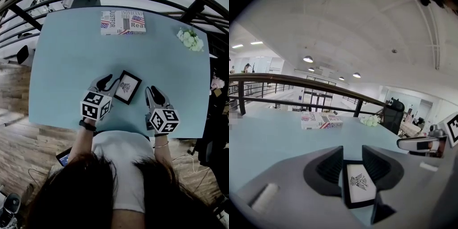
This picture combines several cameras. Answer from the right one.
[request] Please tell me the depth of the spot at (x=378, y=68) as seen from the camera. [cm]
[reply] 366.4
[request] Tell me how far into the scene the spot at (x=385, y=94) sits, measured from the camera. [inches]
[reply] 191.9
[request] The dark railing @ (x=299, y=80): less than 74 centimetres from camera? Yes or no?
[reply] yes
